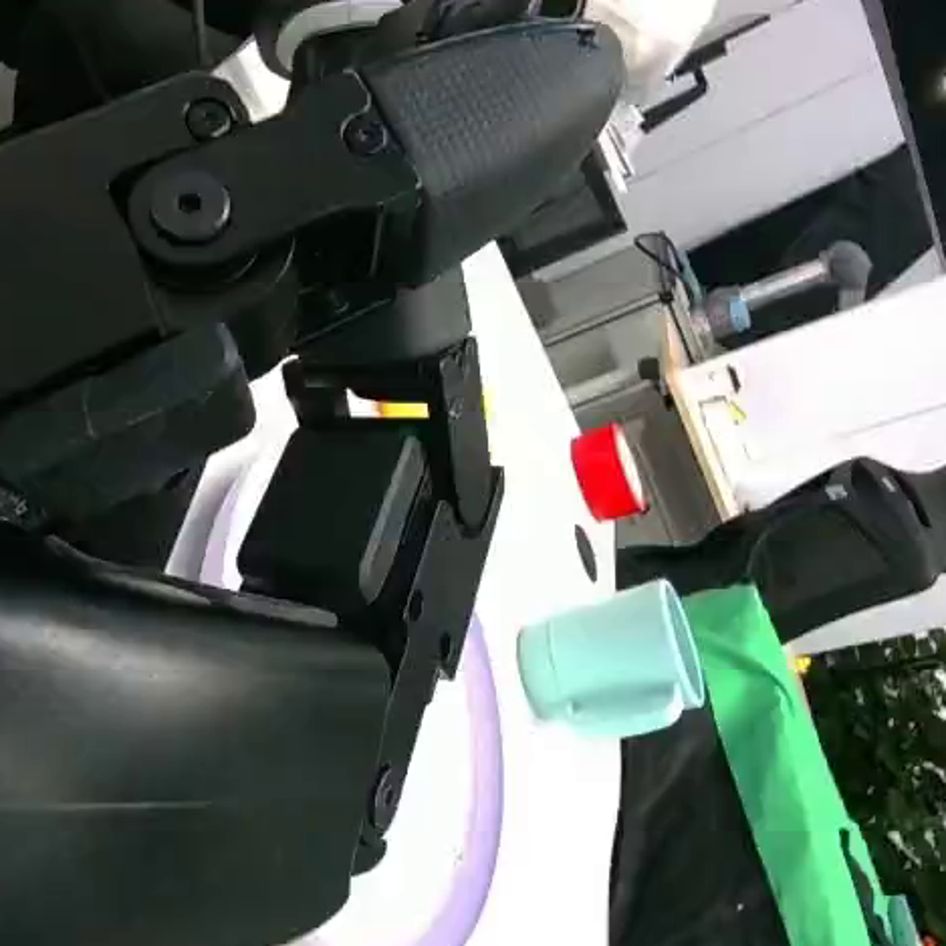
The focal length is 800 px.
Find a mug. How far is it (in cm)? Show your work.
Position in the image: (612, 666)
Edge pixels: (528, 700), (693, 641)
Apparent span = sqrt((693 - 528)^2 + (700 - 641)^2) = 175 px
True span: about 10.9 cm
Depth = focal length * true span / apparent span = 800 * 10.9 / 175 = 49.8 cm
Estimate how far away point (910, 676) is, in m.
3.339
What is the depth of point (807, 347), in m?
1.824
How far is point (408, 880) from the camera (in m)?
0.289
